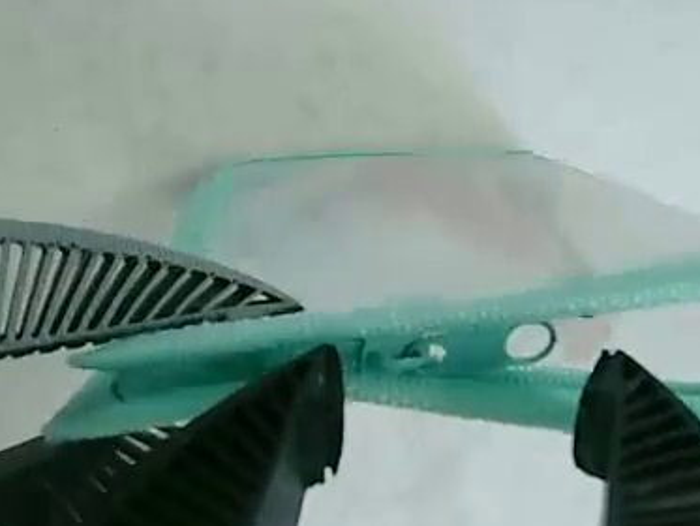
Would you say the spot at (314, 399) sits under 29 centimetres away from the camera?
Yes

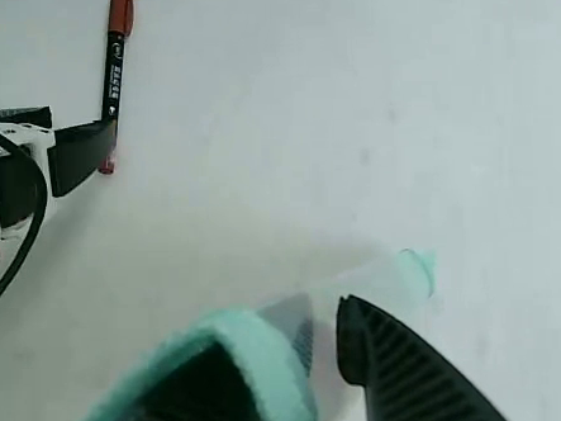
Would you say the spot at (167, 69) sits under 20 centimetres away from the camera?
No

